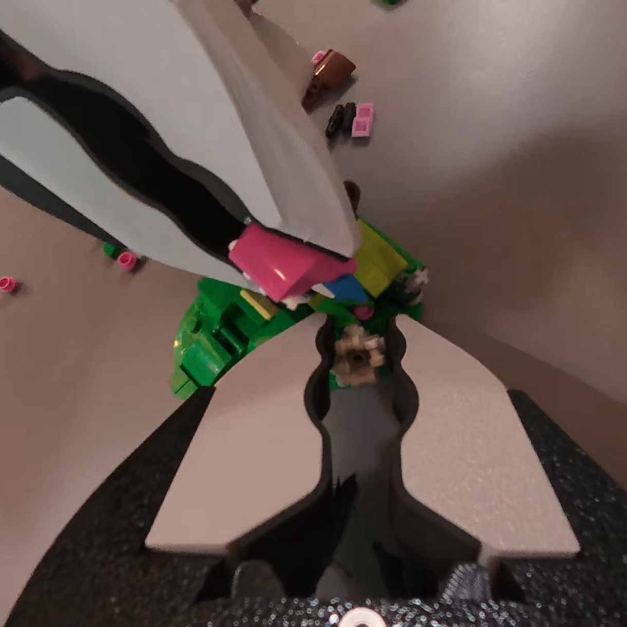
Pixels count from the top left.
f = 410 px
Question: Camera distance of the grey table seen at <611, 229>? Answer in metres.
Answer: Roughly 0.141 metres.

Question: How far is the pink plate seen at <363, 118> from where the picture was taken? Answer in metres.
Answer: Roughly 0.191 metres.

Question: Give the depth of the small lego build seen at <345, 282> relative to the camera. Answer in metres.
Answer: Roughly 0.113 metres.

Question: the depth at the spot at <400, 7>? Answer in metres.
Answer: Roughly 0.222 metres.

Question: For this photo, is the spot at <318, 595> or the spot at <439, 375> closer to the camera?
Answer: The spot at <439, 375>.

